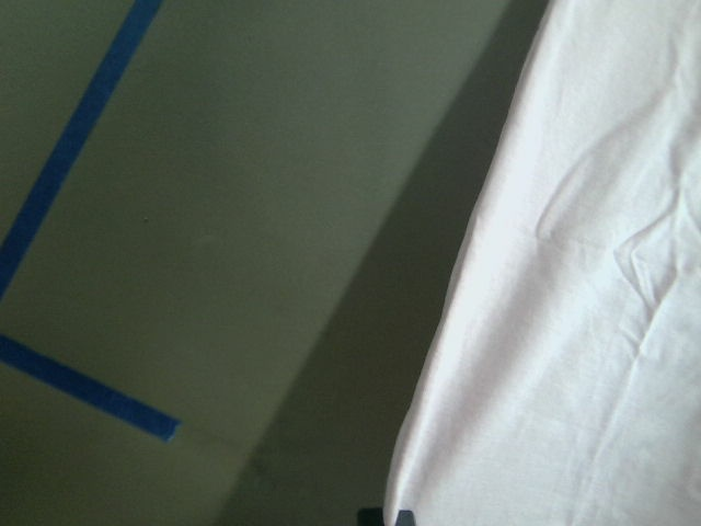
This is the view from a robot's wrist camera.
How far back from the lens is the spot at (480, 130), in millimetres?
about 211 millimetres
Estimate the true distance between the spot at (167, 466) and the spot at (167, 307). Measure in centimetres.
about 6.3 centimetres
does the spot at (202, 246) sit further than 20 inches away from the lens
no
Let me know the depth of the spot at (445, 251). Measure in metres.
about 0.209 metres
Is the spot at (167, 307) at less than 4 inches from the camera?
no
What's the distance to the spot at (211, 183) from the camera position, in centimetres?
about 20.5 centimetres
